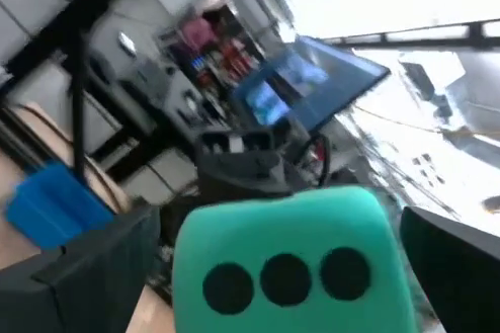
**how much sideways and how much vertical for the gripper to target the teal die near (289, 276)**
Right 0 millimeters; down 8 millimeters.

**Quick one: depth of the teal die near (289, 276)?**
Around 94 millimeters.

